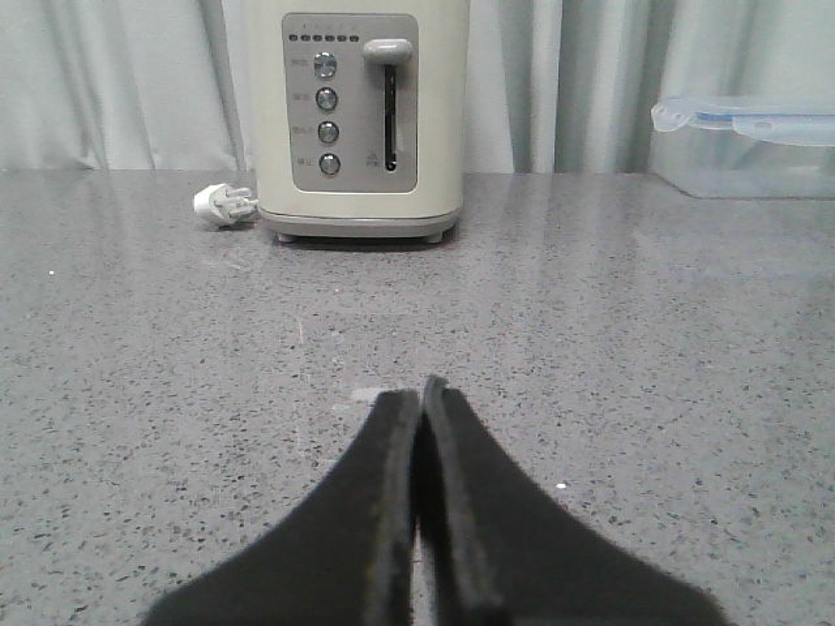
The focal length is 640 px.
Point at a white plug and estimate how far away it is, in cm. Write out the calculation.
Position in the image: (223, 204)
Opposite edges: (223, 183), (227, 227)
Apparent size = √((227 - 223)² + (227 - 183)²) = 44 px
True size ≈ 3.4 cm
Distance = focal length · true size / apparent size = 640 · 3.4 / 44 = 49.5 cm
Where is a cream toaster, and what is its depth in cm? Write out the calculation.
Position in the image: (356, 118)
Opposite edges: (252, 121), (462, 121)
Apparent size = 462 - 252 = 210 px
True size ≈ 13.9 cm
Distance = focal length · true size / apparent size = 640 · 13.9 / 210 = 42.4 cm
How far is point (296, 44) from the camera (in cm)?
39.5
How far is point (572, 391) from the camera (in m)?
0.29
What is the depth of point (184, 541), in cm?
20.6
